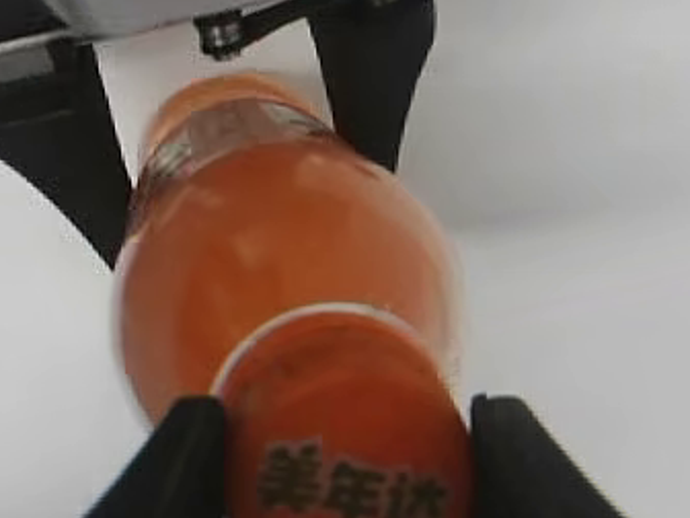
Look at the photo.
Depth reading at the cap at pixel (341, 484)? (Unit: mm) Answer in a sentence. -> Its depth is about 106 millimetres.
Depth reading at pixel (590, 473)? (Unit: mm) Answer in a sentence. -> Its depth is about 401 millimetres.
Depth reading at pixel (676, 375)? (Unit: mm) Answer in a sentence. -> Its depth is about 399 millimetres.
